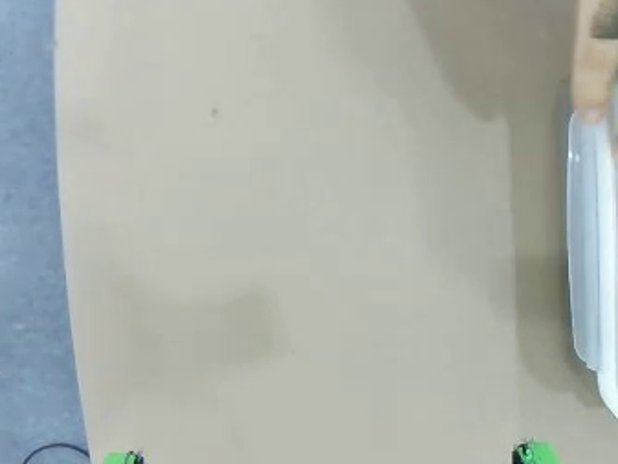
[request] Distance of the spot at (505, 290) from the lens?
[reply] 337 millimetres
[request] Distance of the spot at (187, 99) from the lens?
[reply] 310 millimetres
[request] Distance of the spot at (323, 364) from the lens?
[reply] 329 millimetres
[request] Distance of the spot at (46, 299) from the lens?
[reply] 1175 millimetres
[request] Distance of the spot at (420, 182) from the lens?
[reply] 326 millimetres
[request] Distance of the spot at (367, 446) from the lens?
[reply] 336 millimetres
